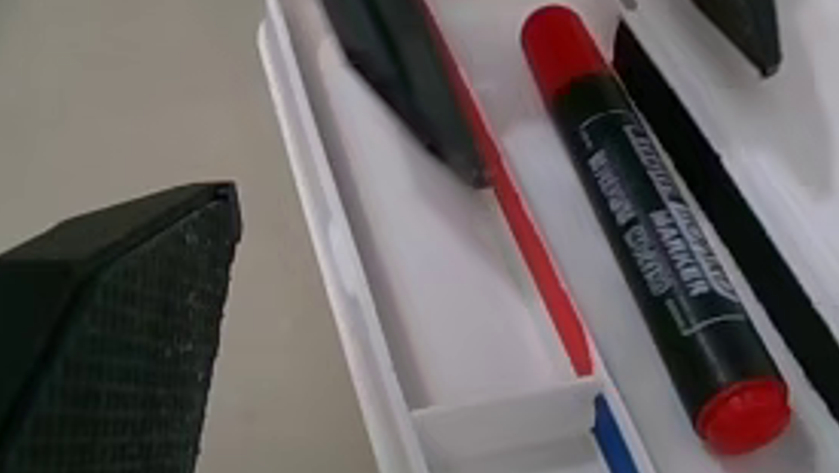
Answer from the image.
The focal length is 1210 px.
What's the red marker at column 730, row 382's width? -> 1.8 centimetres.
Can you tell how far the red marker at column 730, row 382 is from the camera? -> 21.8 centimetres.
